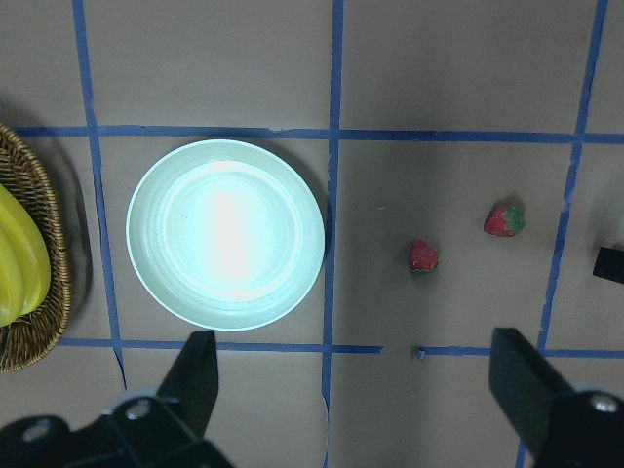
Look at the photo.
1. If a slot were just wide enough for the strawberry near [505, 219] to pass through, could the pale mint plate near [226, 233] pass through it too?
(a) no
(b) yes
(a)
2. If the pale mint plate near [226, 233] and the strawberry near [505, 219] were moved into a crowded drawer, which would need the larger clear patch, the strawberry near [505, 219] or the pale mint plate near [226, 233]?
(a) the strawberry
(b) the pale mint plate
(b)
